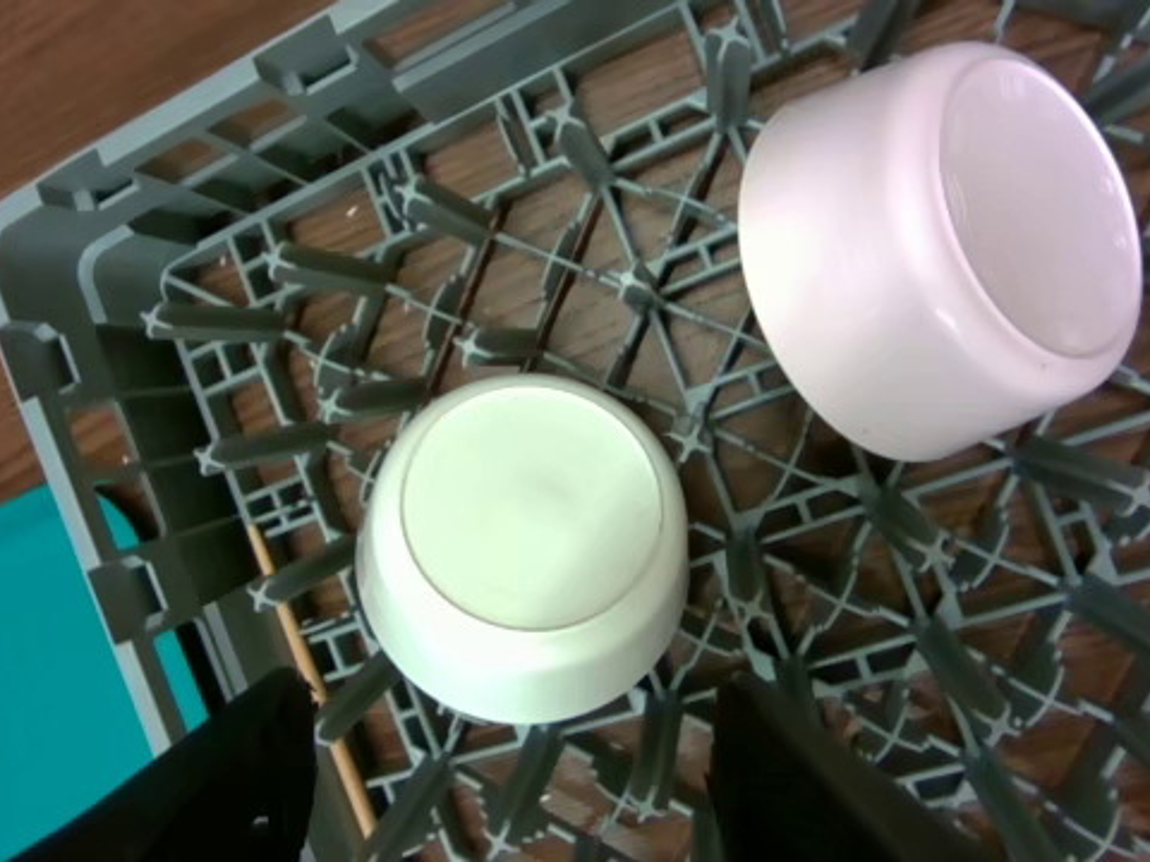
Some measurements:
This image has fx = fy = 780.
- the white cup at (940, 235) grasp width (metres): 0.10
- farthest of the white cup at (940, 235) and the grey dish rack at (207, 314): grey dish rack
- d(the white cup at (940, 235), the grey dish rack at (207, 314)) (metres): 0.25
